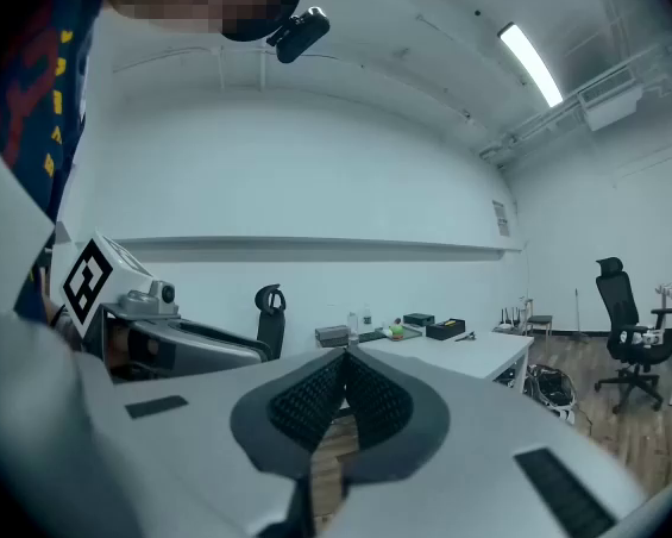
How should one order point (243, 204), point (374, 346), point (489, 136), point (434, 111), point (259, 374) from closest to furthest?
point (259, 374) < point (374, 346) < point (243, 204) < point (434, 111) < point (489, 136)

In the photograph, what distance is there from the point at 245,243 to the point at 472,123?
279.3cm

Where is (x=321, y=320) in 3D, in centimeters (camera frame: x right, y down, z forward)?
(-11.2, 40.0, 136.9)

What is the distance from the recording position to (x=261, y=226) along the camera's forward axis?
118.8 cm

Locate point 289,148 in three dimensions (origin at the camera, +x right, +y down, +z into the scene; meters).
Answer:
(-0.396, -0.985, 1.293)

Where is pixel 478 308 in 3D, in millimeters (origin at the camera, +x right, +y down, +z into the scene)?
(1790, 527, 1867)

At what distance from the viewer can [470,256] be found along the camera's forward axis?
6.273 ft

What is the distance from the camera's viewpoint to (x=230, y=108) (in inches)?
45.92

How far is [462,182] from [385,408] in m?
2.674

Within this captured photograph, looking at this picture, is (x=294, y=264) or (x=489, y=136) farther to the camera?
(x=489, y=136)

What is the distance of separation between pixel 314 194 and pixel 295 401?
4.601ft

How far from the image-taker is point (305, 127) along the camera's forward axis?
1.348 metres

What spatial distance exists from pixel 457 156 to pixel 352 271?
226.4 centimetres

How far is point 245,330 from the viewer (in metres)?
1.222

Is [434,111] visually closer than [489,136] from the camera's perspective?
Yes

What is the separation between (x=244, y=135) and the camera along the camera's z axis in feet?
3.928

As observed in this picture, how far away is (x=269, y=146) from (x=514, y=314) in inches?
143.46

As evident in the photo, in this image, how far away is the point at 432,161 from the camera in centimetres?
174.3

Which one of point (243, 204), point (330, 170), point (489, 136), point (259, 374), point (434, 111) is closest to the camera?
point (259, 374)

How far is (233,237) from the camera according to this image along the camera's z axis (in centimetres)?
116.9

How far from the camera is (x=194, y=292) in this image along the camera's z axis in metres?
1.157

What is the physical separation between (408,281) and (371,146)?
4.455 feet

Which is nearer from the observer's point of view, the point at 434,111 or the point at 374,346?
the point at 374,346
